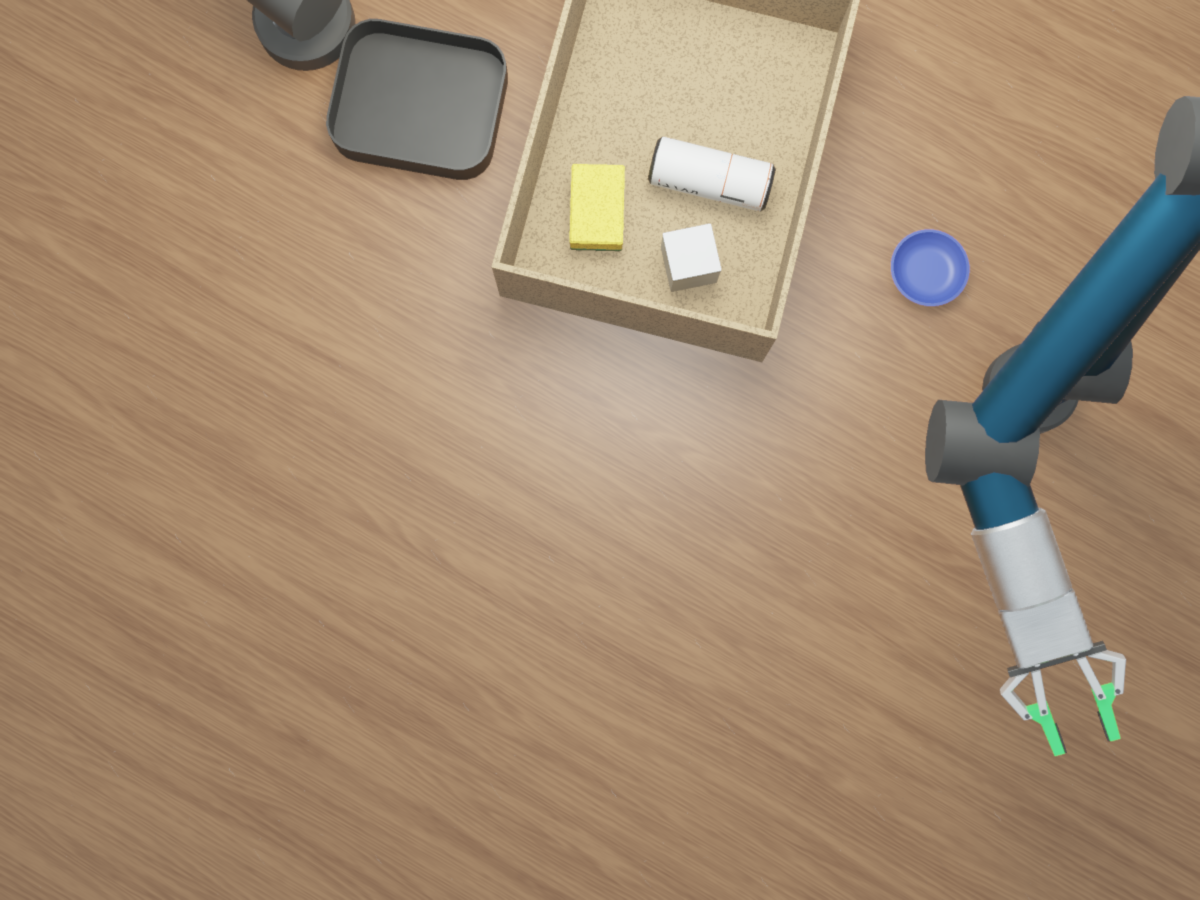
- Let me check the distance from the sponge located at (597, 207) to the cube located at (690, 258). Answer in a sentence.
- The distance separating the sponge located at (597, 207) and the cube located at (690, 258) is roughly 0.12 meters.
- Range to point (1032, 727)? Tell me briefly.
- From the lens, point (1032, 727) is about 1.45 meters away.
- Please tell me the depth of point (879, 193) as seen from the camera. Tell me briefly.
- Point (879, 193) sits 1.53 meters from the camera.
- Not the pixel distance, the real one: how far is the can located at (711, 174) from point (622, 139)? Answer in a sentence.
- The segment joining the can located at (711, 174) and point (622, 139) has a length of 0.12 meters.
